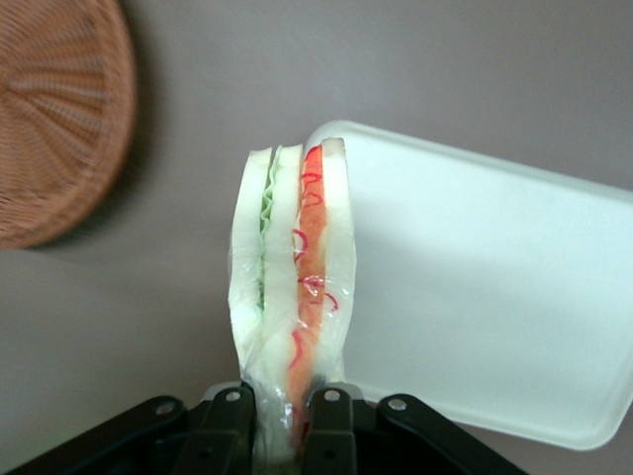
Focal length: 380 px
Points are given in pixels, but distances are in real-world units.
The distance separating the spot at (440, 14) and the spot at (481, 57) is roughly 5.0 centimetres.
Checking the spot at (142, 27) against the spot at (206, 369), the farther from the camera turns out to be the spot at (206, 369).
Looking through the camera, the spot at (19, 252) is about 39.0 centimetres away.
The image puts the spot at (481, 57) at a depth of 32.7 centimetres.
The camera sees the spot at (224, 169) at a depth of 36.0 centimetres.
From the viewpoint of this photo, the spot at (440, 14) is 32.1 centimetres away.
